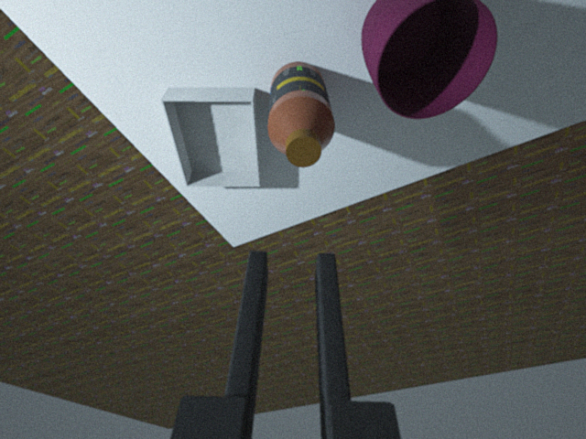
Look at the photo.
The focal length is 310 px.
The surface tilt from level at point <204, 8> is 0°.
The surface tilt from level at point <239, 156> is 0°.
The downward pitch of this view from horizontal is 45°.
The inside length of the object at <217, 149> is 4.4 inches.
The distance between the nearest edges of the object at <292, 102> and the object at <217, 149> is 0.7 inches.
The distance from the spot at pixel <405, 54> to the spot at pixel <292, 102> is 5.9 inches.
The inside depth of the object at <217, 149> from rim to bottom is 1.2 inches.
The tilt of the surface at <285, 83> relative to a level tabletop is 90°.
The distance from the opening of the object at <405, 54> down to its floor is 3.7 inches.
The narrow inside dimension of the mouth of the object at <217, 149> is 3.6 inches.
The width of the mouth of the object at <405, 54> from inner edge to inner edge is 3.4 inches.
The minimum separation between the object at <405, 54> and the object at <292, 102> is 1.6 inches.
